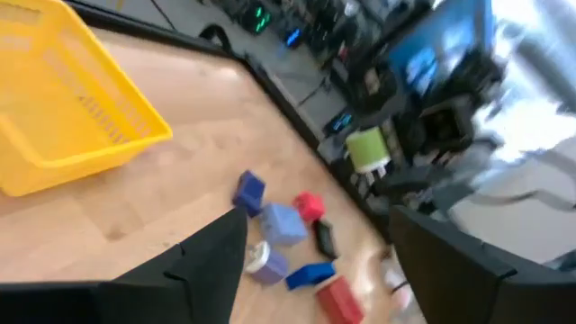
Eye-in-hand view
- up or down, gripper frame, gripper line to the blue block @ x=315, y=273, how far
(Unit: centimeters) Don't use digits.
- Seventeen centimetres down.
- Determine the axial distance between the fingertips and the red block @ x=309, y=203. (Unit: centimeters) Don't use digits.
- Thirty centimetres.
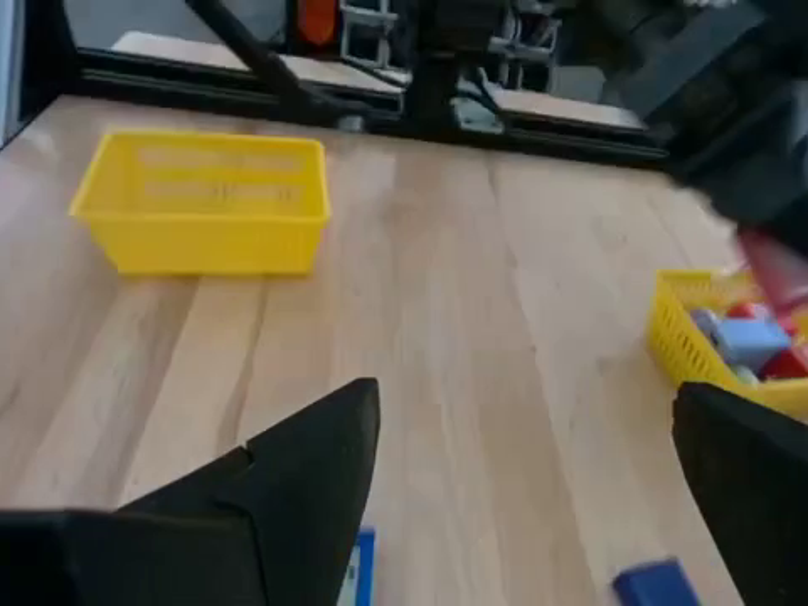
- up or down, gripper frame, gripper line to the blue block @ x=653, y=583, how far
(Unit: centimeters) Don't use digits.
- Sixteen centimetres down.
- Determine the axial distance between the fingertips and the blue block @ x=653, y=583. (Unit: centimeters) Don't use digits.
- Ten centimetres.
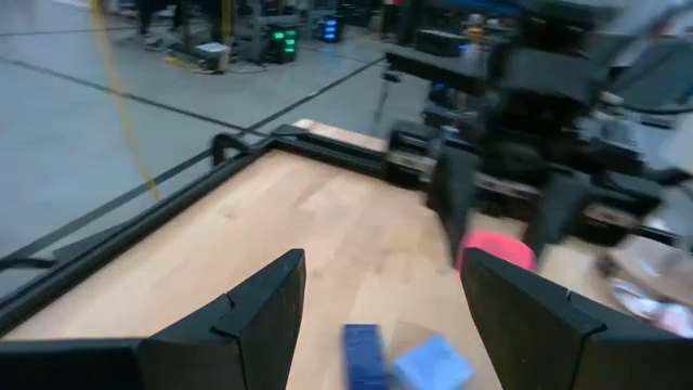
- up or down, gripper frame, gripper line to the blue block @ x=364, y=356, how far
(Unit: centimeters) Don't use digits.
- Eighteen centimetres down.
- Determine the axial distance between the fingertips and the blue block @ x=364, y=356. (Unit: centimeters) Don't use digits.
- Fourteen centimetres.
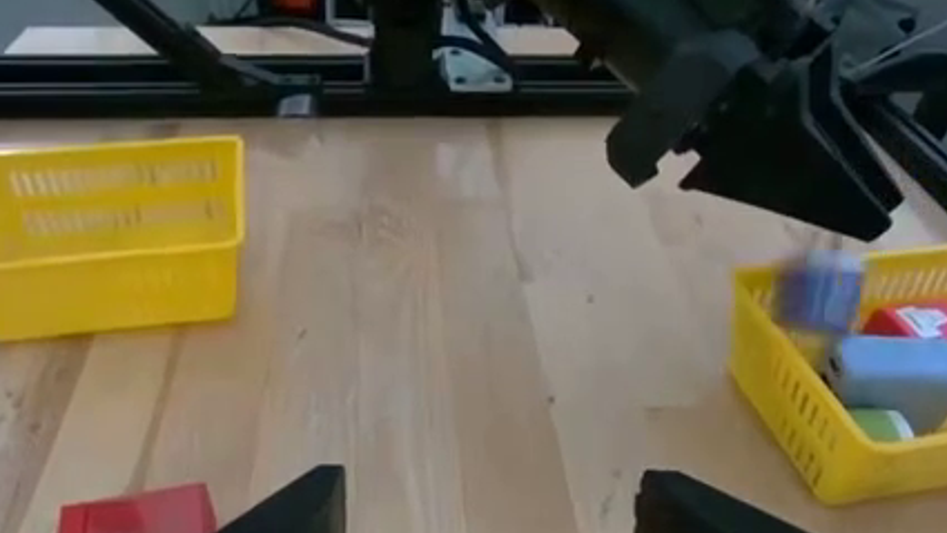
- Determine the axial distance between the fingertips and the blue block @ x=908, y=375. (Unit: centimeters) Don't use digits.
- Nineteen centimetres.
